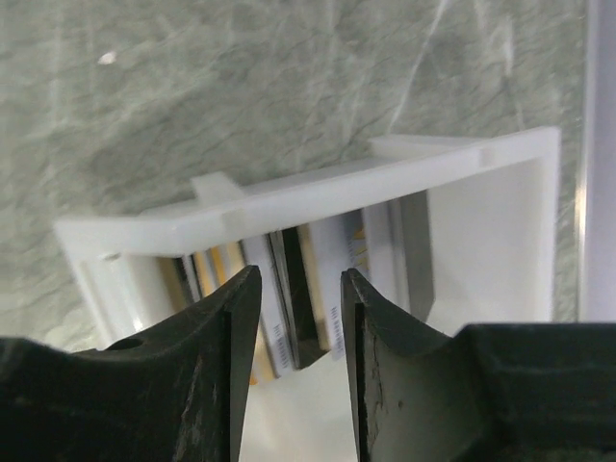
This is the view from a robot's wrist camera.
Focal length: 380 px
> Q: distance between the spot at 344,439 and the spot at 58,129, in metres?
0.237 m
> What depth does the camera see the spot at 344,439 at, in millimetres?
247 mm
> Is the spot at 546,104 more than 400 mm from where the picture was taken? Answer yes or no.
no
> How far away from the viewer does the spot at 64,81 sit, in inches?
5.8 in
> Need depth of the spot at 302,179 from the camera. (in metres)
0.187 m
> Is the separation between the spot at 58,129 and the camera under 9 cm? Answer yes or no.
no
